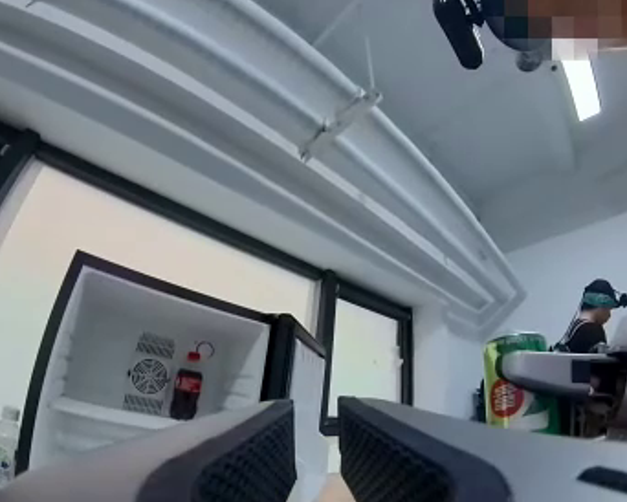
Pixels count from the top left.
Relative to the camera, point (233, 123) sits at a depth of 1090 mm.
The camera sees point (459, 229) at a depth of 1558 mm.
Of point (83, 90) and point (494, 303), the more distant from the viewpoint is point (494, 303).
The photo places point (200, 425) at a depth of 78 mm.
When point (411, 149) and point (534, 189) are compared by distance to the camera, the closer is point (411, 149).
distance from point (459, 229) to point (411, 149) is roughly 714 mm
